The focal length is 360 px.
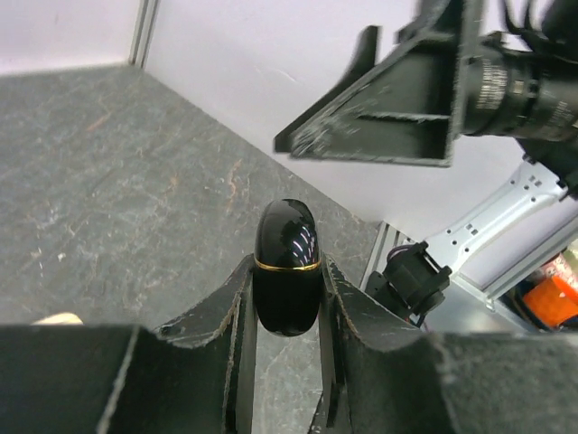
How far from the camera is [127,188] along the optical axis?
0.539 metres

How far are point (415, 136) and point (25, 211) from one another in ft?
1.532

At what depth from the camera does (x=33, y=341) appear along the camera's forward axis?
0.033 meters

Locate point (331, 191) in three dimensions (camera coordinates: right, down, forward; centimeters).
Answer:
(9.1, -6.6, 85.5)

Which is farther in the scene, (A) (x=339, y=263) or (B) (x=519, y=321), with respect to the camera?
(B) (x=519, y=321)

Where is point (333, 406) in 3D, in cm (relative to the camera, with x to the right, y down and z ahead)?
(1.0, 4.7, 8.8)

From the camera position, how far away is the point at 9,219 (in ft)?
1.359

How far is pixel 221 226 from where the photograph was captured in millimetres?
575

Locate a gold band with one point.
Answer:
(290, 268)

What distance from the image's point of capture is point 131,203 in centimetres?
52.1

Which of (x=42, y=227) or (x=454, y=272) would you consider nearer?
(x=42, y=227)

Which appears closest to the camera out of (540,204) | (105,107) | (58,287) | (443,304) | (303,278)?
(303,278)

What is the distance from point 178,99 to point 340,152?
29.04 inches

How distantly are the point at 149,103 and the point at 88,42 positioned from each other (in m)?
0.179

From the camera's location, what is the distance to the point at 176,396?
0.049 meters

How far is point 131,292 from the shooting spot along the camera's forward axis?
420 mm

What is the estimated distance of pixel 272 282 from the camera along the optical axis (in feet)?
0.391

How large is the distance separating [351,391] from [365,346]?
10 mm
